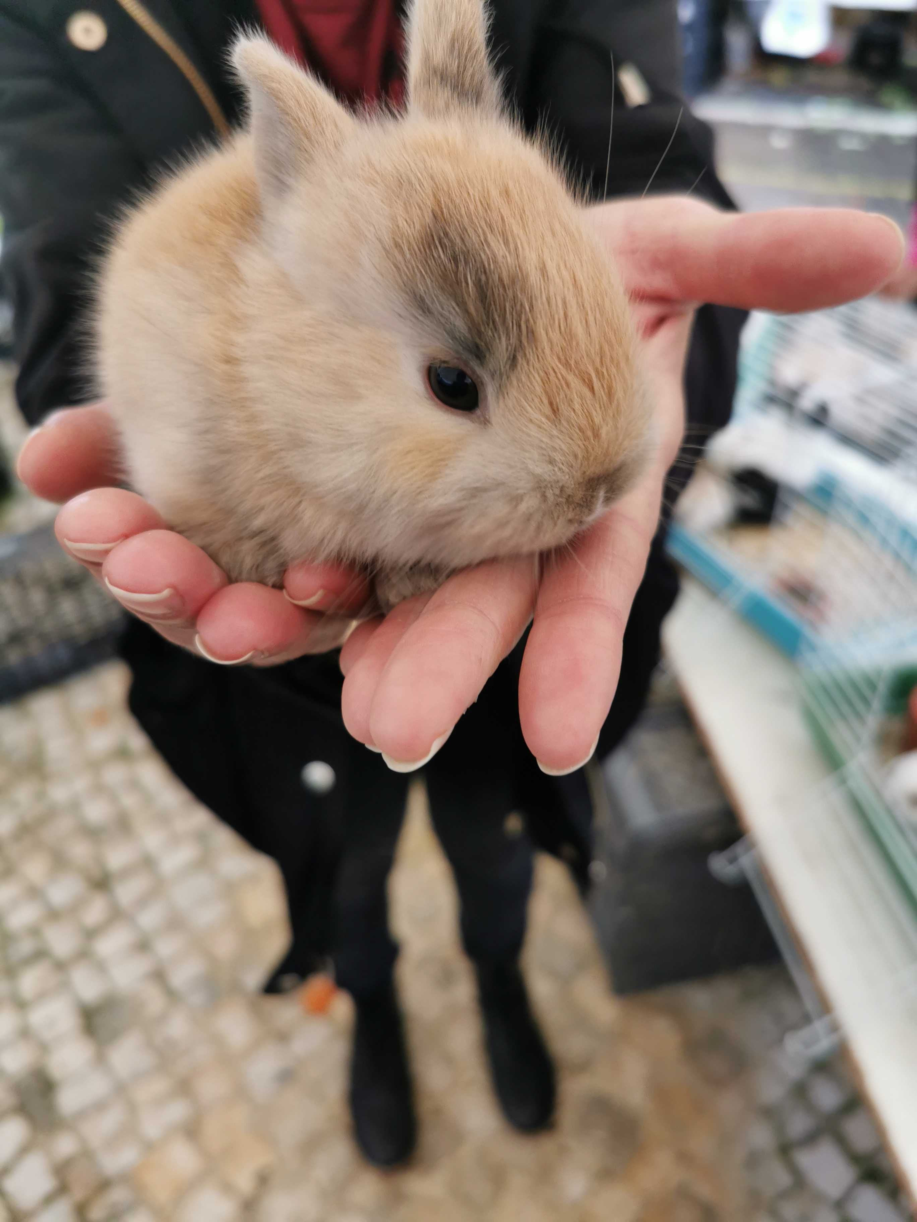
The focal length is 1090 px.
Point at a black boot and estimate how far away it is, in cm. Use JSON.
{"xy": [382, 1080], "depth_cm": 161.0}
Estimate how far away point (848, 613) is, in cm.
165.0
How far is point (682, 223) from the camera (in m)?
1.05
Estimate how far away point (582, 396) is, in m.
0.88
